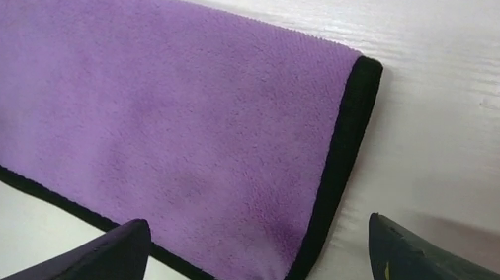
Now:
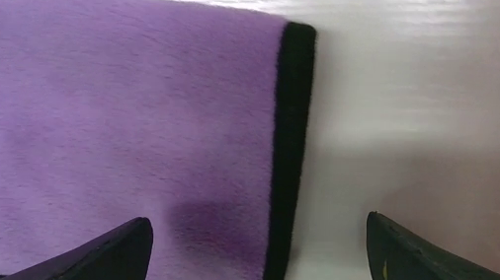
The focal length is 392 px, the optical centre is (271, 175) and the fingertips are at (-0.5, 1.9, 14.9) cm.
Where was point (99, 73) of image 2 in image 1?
[214, 69]
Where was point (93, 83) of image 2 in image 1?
[207, 76]
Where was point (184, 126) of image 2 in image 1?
[265, 121]
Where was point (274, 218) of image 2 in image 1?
[316, 210]
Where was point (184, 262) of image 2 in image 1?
[236, 232]
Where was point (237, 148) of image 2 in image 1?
[301, 145]
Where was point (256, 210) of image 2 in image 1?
[304, 200]
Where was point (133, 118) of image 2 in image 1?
[228, 108]
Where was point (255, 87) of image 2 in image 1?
[326, 98]
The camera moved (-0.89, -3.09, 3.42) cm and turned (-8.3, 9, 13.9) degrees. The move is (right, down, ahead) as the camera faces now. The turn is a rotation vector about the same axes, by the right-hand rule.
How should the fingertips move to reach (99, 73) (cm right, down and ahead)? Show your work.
Match in image 1: (214, 69)
Lens distortion: small
Corrected for the turn = (214, 69) rotated by (8.3, -9, -13.9) degrees = (111, 26)
Parallax in y = 26 − 73 = -47 px
Pixels from centre = 26 − 175 = -149 px
Depth = (focal length × move down − pixels from centre × move ahead) / parallax = (392 × (-3.09) − (-149) × 3.42) / (-47) = (-1211.28 − (-509.58)) / (-47) = -701.7 / (-47) = 14.9 cm
Right of the camera = (x − centre x) × depth / focal length = (99 − 271) × 14.9 / 392 = -6.5 cm
Down from the camera = (y − centre y) × depth / focal length = (73 − 175) × 14.9 / 392 = -3.9 cm
From the fingertips = (right, down, depth) − fingertips = (-6.5, -3.9, 14.9) − (-0.5, 1.9, 14.9) = (-6.0, -5.8, 0.0) cm
Between the fingers? no
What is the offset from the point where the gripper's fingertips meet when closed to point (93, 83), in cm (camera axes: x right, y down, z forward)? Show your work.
Match in image 1: (207, 76)
Lens distortion: small
Corrected for the turn = (207, 76) rotated by (8.3, -9, -13.9) degrees = (106, 36)
Parallax in y = 36 − 83 = -47 px
Pixels from centre = 36 − 175 = -139 px
Depth = (focal length × move down − pixels from centre × move ahead) / parallax = (392 × (-3.09) − (-139) × 3.42) / (-47) = (-1211.28 − (-475.38)) / (-47) = -735.9 / (-47) = 15.7 cm
Right of the camera = (x − centre x) × depth / focal length = (93 − 271) × 15.7 / 392 = -7.1 cm
Down from the camera = (y − centre y) × depth / focal length = (83 − 175) × 15.7 / 392 = -3.7 cm
From the fingertips = (right, down, depth) − fingertips = (-7.1, -3.7, 15.7) − (-0.5, 1.9, 14.9) = (-6.6, -5.6, 0.8) cm
Between the fingers? no
